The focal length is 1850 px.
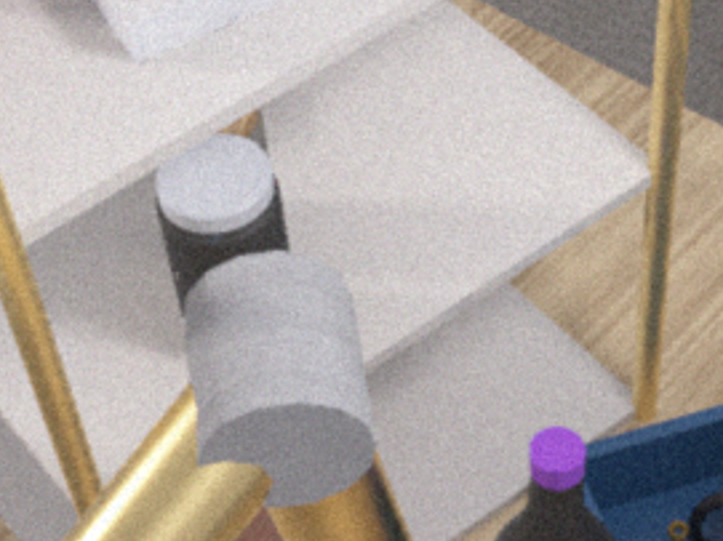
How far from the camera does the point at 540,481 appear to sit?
100.9 cm

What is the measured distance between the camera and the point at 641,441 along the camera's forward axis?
1.276m

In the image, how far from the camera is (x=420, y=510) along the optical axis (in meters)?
1.327

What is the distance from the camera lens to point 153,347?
3.664 ft

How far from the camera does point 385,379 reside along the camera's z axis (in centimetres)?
140.5

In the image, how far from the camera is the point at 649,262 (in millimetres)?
1239

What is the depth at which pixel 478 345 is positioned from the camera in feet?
4.657

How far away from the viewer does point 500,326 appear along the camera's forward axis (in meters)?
1.429

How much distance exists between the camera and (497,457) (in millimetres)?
1352
